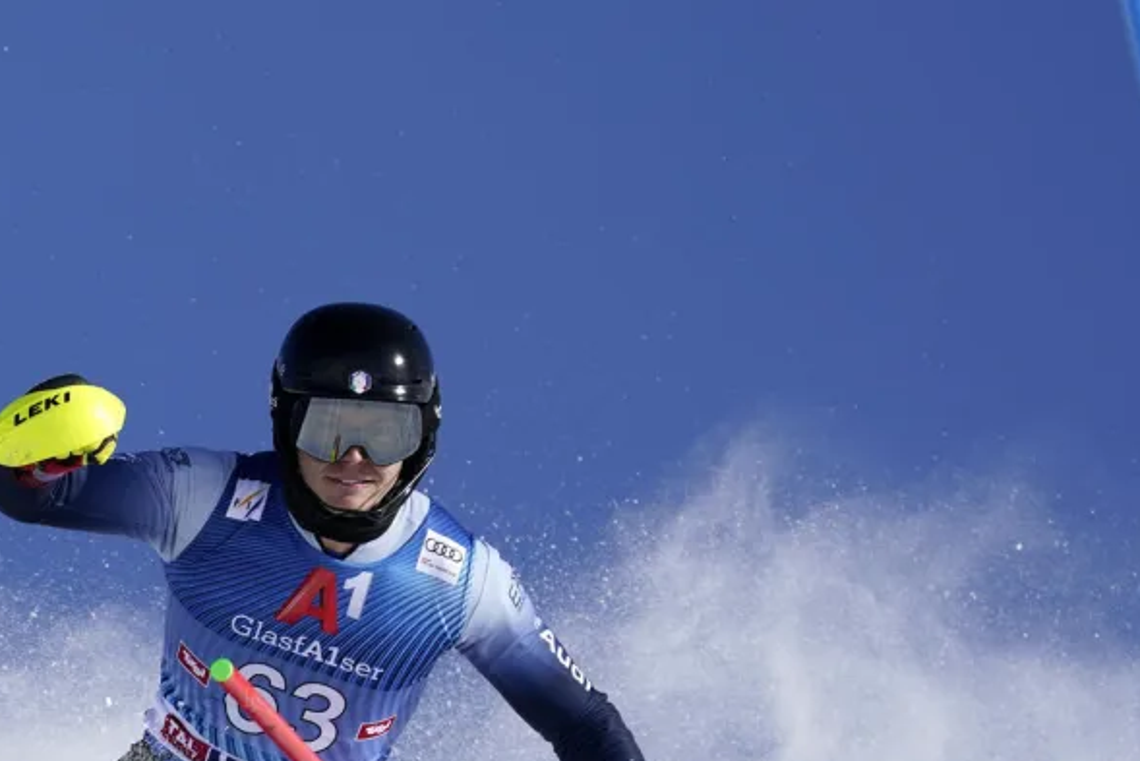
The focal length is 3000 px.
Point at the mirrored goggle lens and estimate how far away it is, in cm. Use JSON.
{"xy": [360, 430], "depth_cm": 383.3}
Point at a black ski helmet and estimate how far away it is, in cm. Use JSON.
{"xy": [351, 372], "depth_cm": 382.1}
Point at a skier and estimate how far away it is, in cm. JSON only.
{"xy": [322, 661], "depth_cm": 394.9}
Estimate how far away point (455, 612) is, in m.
3.96
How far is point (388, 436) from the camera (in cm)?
384.0
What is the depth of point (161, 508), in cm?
398.6
